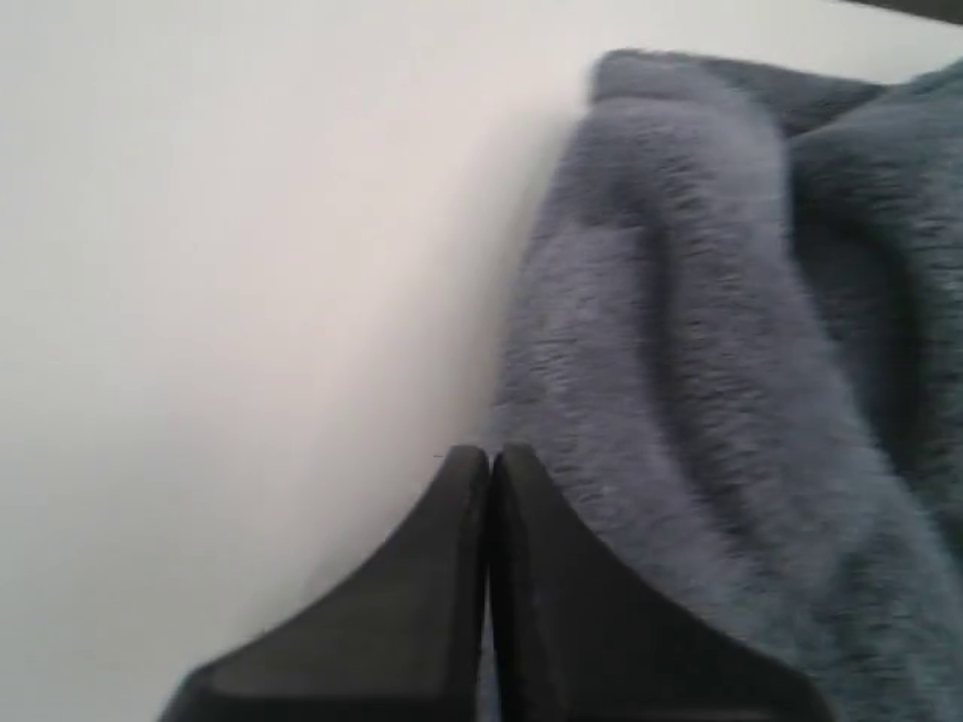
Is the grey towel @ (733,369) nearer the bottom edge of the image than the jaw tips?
No

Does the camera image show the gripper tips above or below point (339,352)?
Below

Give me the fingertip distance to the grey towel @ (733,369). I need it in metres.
Approximately 0.065 m

